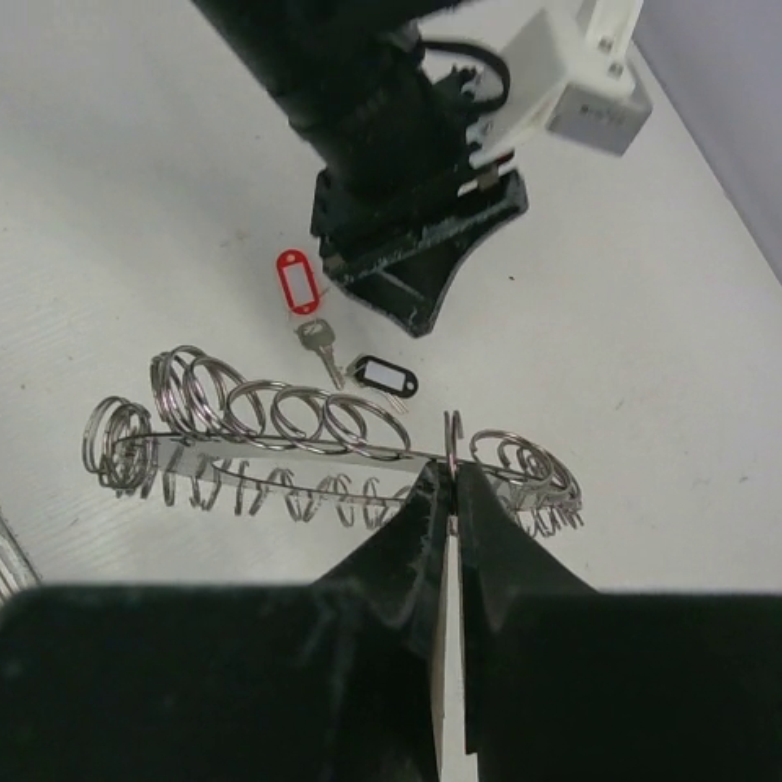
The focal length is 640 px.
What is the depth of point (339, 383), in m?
0.441
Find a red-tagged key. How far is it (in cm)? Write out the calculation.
Position in the image: (292, 264)
Edges: (288, 249), (307, 313)
Apparent size = √((307 - 288)² + (313 - 249)²) = 67 px
True size ≈ 4.9 cm
Distance from the camera = focal length · true size / apparent size = 640 · 4.9 / 67 = 46.8 cm
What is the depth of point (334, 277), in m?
0.298
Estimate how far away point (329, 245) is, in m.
0.288
